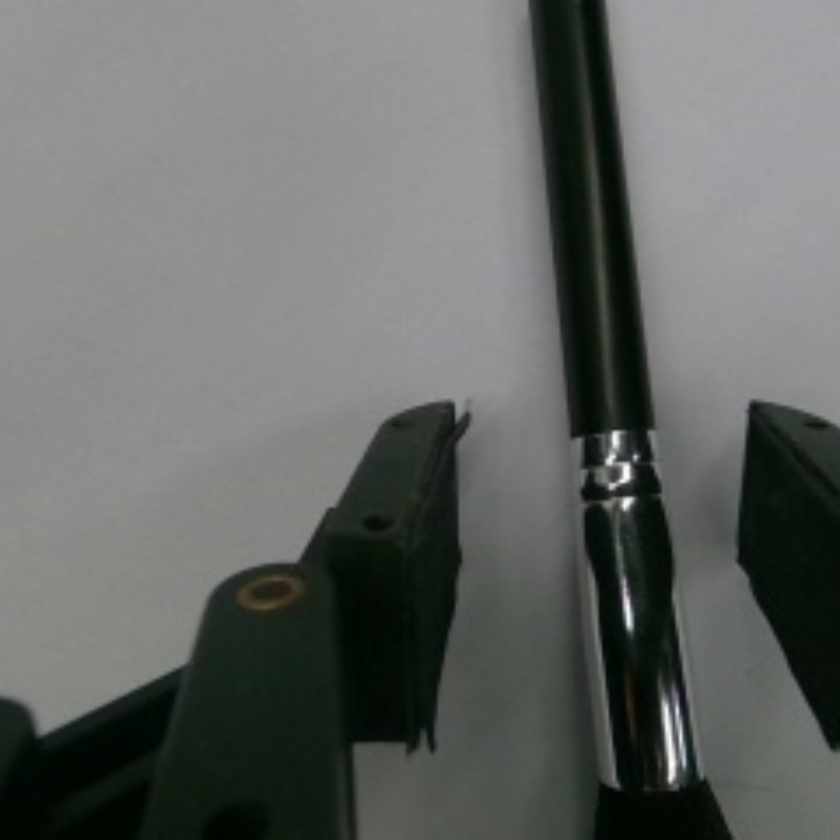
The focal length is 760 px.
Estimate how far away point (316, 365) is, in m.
0.113
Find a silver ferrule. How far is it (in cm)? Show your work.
Location: (631, 638)
Opposite edges: (606, 436), (653, 790)
Span in pixels = sqrt((653 - 606)^2 + (790 - 436)^2) = 357 px
Physical span ≈ 4.0 cm
Distance from the camera = focal length * physical span / span in pixels = 760 * 4.0 / 357 = 8.5 cm
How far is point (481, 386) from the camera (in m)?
0.113
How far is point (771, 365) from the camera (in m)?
0.115
